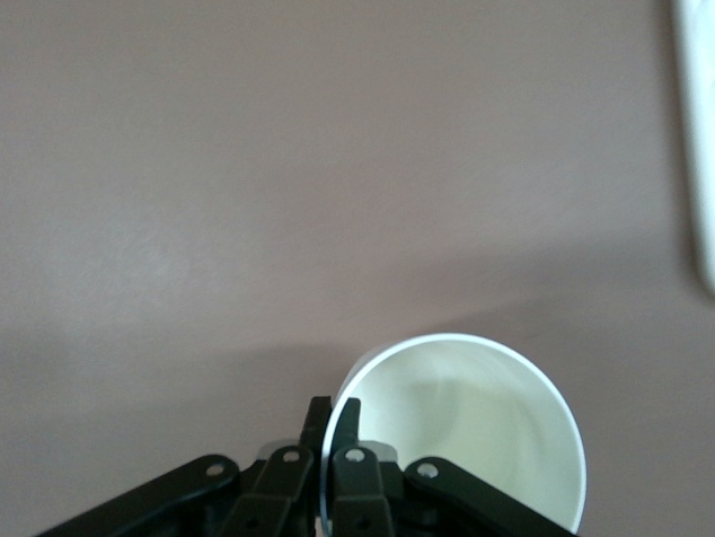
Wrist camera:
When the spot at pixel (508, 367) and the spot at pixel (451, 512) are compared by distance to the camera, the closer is the spot at pixel (451, 512).
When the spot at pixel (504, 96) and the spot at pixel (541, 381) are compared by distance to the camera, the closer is the spot at pixel (541, 381).
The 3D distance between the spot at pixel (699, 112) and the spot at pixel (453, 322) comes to one hundred ninety-six millimetres.
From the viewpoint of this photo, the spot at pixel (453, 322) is two hundred sixty-two millimetres away.
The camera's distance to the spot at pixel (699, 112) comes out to two hundred sixty-two millimetres.
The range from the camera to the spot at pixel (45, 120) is two hundred fifty-five millimetres.
